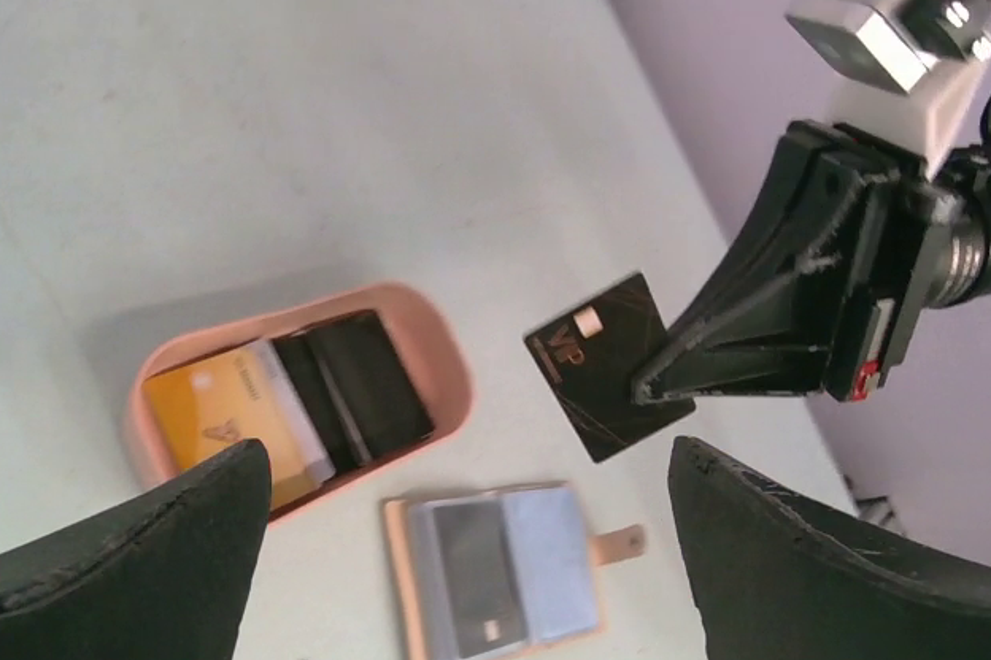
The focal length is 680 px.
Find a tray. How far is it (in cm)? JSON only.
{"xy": [455, 394], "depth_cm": 42.2}
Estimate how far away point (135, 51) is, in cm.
40.6
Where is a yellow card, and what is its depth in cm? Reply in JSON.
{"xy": [215, 422], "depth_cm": 34.4}
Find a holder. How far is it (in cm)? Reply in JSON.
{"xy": [478, 576], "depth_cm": 40.3}
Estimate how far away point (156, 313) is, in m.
0.361
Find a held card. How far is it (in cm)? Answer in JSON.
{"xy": [605, 367], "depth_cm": 28.4}
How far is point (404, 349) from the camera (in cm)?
43.4
